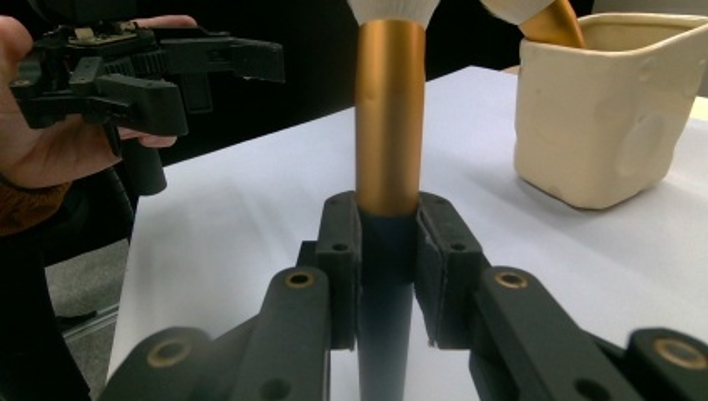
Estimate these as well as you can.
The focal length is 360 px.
- How far does the handle located at column 388, row 117 sit from the spot at pixel column 657, row 127? Reply in plain English.
- Close to 22.7 centimeters.
- Range to the handle located at column 388, row 117? Reply in plain English.
- It's about 7.5 centimeters away.
- Need depth of the spot at pixel column 339, row 309 from the camera. Reply in plain English.
- Estimated at 7.2 centimeters.
- I want to know how far the spot at pixel column 261, row 278 is from the camera. Reply in plain English.
- Maybe 25.8 centimeters.
